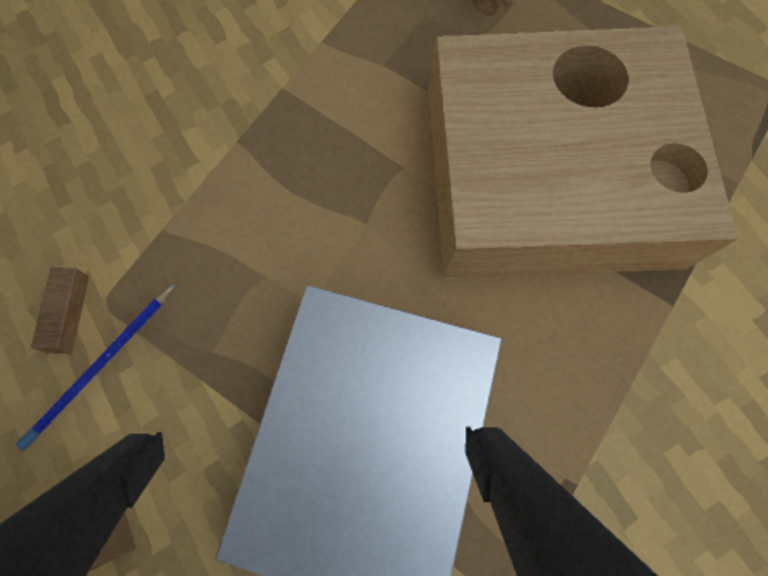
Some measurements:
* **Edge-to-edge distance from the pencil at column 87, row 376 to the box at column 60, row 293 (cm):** 1.6 cm
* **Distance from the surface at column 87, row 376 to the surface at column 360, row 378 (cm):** 17.1 cm
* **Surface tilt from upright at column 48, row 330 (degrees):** 90 degrees
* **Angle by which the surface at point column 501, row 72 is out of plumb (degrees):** 90 degrees
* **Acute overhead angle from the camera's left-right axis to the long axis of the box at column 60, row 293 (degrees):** 87 degrees
